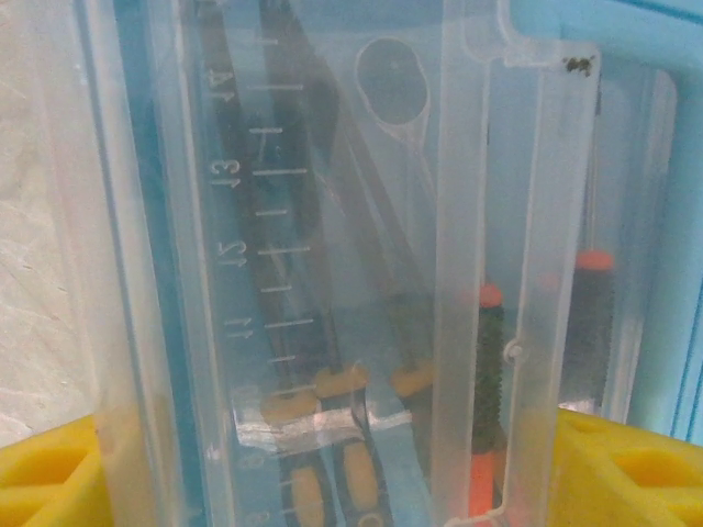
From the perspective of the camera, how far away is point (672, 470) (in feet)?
0.224

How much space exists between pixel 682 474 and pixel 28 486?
9.8cm

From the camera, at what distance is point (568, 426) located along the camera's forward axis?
0.078 m

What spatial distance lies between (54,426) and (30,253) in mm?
72

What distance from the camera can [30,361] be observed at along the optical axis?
0.164 m

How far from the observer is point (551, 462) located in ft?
0.257

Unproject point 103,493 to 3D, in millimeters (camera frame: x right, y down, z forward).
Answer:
(-37, 35, 65)

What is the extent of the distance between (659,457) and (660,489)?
1.1cm

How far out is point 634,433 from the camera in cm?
7.5

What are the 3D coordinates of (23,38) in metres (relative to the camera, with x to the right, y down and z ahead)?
(-0.103, -0.073, 0.137)

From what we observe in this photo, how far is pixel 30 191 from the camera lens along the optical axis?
0.149 meters

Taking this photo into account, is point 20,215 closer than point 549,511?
No

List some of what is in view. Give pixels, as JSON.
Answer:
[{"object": "clear lid", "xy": [330, 220]}]

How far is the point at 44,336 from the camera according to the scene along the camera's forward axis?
163 millimetres

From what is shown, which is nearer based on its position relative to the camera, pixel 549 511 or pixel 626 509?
pixel 626 509

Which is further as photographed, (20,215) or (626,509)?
(20,215)

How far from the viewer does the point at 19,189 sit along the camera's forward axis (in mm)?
148
